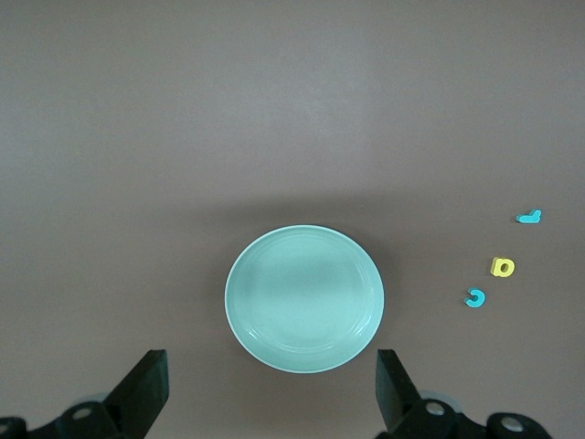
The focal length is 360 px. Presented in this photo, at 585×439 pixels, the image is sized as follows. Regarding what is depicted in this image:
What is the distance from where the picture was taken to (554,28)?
396 millimetres

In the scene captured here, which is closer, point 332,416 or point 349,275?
point 349,275

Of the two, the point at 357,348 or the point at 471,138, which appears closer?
the point at 471,138

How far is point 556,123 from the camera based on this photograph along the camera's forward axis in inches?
16.39

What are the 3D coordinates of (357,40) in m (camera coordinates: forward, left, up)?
(0.401, -0.071, 0.208)

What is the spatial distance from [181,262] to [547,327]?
0.493 metres

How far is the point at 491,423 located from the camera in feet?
0.321

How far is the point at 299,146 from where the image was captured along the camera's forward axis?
426 mm

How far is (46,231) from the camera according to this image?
45.1 centimetres

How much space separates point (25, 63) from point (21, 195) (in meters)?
0.157

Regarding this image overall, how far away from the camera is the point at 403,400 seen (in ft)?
0.374

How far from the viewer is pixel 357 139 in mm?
423

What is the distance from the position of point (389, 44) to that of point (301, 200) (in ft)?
0.678

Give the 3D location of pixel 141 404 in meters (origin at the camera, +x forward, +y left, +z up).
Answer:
(0.124, 0.054, -0.064)

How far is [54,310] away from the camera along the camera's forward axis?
1.552ft

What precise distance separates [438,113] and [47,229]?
1.661 ft

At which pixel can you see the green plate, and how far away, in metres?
[303, 298], 0.460 metres

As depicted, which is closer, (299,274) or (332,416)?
(299,274)
